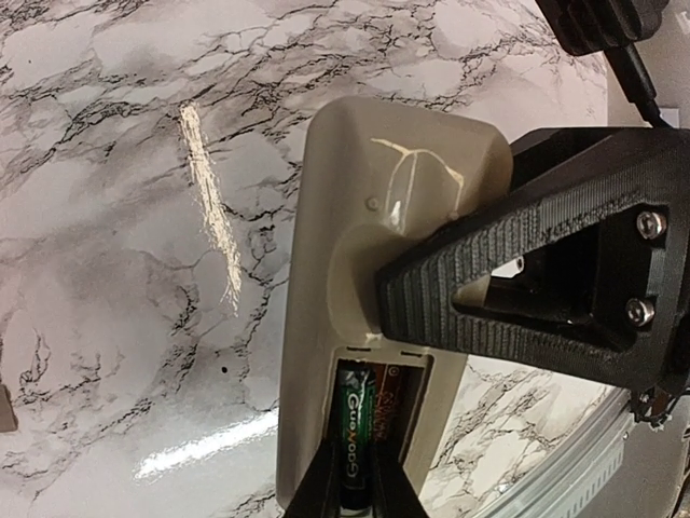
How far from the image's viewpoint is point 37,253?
122mm

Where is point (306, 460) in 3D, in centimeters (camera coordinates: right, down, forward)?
(-1.3, 5.4, 9.1)

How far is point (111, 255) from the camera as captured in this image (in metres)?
0.137

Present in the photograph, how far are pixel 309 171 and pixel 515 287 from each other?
0.075m

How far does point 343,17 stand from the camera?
178 mm

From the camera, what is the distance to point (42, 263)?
0.404ft

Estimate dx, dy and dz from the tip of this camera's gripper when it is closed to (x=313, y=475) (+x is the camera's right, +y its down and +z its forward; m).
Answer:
(-0.010, -0.006, -0.020)

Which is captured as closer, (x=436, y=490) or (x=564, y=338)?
(x=564, y=338)

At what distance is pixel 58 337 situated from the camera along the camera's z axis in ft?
0.412

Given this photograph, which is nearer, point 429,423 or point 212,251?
point 429,423

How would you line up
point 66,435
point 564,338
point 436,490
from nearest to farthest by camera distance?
point 564,338, point 66,435, point 436,490

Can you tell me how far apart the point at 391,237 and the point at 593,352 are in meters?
0.055

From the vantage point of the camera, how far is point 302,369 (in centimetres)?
8.6

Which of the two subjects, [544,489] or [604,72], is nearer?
[544,489]

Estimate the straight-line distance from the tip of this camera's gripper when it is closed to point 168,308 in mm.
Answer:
104

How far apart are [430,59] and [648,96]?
155 millimetres

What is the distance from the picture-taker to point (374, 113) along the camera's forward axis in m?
0.072

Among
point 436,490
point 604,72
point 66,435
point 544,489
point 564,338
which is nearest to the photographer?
point 564,338

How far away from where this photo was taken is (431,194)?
7.4 cm

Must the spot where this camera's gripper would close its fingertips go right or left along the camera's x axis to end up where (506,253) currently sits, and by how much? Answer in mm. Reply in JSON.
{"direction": "right", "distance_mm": 30}

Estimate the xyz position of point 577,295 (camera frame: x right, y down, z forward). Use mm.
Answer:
(67, 8, 94)

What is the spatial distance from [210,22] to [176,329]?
155mm

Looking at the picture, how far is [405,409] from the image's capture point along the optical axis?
0.298ft

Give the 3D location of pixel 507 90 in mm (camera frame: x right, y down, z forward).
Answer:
(112, -127, 225)

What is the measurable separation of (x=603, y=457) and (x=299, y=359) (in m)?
0.381

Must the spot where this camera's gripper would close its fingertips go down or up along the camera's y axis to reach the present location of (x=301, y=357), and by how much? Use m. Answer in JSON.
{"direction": "up", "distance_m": 0.031}

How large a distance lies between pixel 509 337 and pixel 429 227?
1.19 inches
